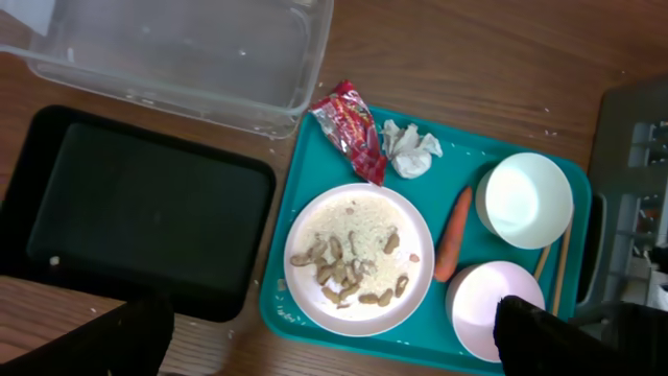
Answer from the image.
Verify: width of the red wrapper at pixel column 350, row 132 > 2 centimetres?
Yep.
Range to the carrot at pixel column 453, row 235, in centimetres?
About 42.9 centimetres.
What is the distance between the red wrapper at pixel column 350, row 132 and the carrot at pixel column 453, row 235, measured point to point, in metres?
Just about 0.184 metres.
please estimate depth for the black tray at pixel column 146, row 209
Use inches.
Approximately 16.0 inches.
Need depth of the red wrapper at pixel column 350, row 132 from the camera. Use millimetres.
Estimated at 418 millimetres.
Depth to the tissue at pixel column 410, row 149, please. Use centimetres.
Somewhere near 42.3 centimetres.
